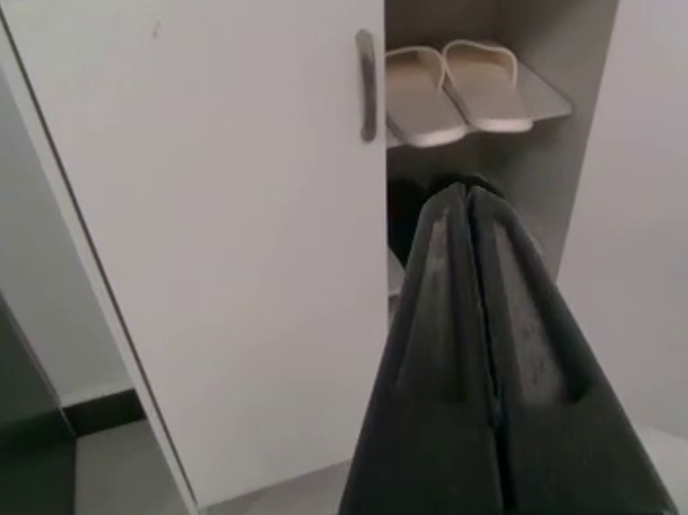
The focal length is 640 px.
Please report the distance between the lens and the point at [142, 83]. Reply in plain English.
The depth is 46.8 centimetres.
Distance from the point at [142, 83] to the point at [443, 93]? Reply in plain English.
Close to 31.8 centimetres.
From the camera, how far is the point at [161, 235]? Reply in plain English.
Its depth is about 55.1 centimetres.
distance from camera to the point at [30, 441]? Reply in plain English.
Somewhere near 85.8 centimetres.
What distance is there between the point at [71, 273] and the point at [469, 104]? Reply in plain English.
Straight line: 55.4 centimetres.
